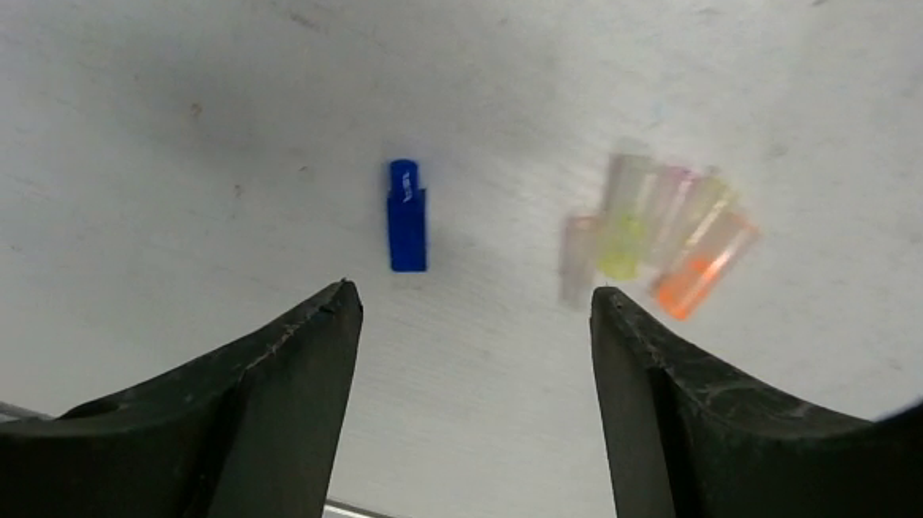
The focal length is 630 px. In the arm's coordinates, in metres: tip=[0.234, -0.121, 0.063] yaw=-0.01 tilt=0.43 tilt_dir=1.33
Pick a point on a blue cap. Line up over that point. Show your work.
Blue cap: at (408, 217)
Going straight down, the gripper lands at: (463, 208)
Error right in the picture: about -0.017 m
Error up in the picture: about -0.001 m
Picture right, in the arm's axes = (cos(yaw), sin(yaw)) = (cos(-0.01), sin(-0.01)) = (1.000, -0.010)
Picture up, in the arm's axes = (-sin(yaw), cos(yaw)) = (0.010, 1.000)
Move = error right * picture right + error up * picture up = -0.017 * (1.000, -0.010) + (-0.001) * (0.010, 1.000) = (-0.017, -0.001) m
New position = tip + move = (0.234, -0.121) + (-0.017, -0.001) = (0.217, -0.122) m
Distance to move = sqrt((-0.017)^2 + (-0.001)^2) = 0.017 m
Lined up before the move (within 0.02 m)? 0.017 < 0.02, so yes
